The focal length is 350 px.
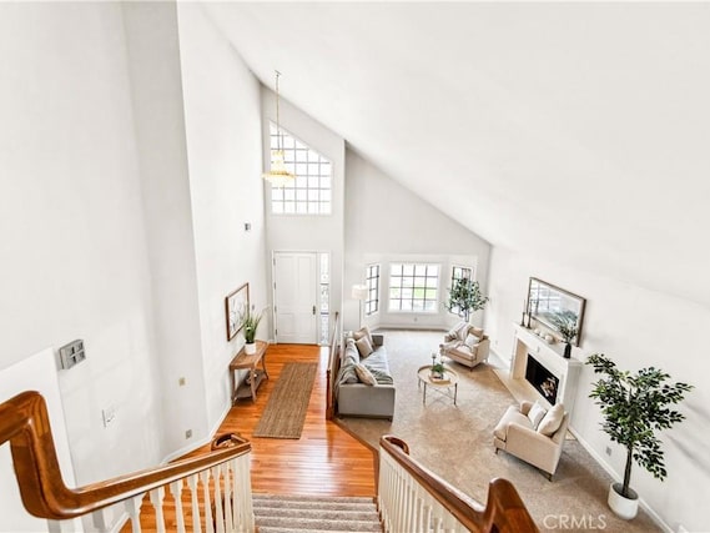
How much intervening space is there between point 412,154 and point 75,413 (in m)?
4.34

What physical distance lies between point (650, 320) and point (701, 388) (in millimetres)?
834

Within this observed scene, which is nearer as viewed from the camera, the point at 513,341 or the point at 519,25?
the point at 519,25

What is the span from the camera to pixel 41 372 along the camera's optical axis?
96.6 inches

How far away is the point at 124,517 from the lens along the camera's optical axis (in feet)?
10.7

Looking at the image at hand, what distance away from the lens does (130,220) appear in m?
3.50

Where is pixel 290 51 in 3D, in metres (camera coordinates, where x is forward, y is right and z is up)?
(3.75, -0.71, 2.32)

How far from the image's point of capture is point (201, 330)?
4.19 m

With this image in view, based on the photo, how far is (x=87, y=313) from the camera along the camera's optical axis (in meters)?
2.91

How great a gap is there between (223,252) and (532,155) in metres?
4.08

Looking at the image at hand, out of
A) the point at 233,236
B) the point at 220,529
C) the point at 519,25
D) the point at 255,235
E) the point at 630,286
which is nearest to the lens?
the point at 519,25

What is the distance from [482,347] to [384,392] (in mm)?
3154

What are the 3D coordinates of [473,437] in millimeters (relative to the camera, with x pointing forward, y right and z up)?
(5280, 1750, -2540)

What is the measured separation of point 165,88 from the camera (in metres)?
3.64

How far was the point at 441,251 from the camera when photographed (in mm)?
8867

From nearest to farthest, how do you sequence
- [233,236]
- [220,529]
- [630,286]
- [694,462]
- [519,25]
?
[519,25] < [220,529] < [694,462] < [630,286] < [233,236]

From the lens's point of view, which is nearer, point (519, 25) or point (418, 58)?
point (519, 25)

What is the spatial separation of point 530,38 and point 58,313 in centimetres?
347

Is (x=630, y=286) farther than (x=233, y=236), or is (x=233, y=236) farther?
(x=233, y=236)

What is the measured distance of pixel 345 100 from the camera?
405 cm

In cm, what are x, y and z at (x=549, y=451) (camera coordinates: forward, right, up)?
(445, 241, -229)

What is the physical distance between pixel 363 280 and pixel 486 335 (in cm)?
310

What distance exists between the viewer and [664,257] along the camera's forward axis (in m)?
2.85
